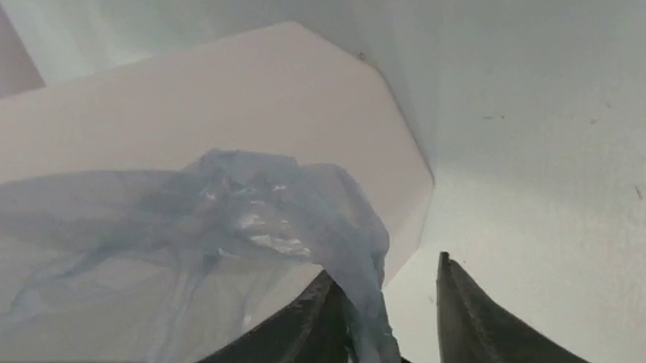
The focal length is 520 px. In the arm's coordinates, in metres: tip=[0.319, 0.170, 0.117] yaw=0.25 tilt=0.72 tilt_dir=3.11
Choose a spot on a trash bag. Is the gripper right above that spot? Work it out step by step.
Trash bag: pixel (238, 232)
Spot straight below the gripper: (558, 124)
Error right in the image: about -0.046 m
Error up in the image: about 0.000 m
Image right, in the arm's axes = (cos(yaw), sin(yaw)) = (cos(0.25), sin(0.25)) = (0.969, 0.247)
Image up, in the arm's axes = (-sin(yaw), cos(yaw)) = (-0.247, 0.969)
Move = error right * image right + error up * image up = -0.046 * (0.969, 0.247) + 0.000 * (-0.247, 0.969) = (-0.045, -0.011) m
Target = tip + move = (0.319, 0.170) + (-0.045, -0.011) = (0.274, 0.159) m
Distance to move = sqrt((-0.045)^2 + (-0.011)^2) = 0.046 m
Lined up (within 0.02 m)? 0.046 >= 0.02, so no
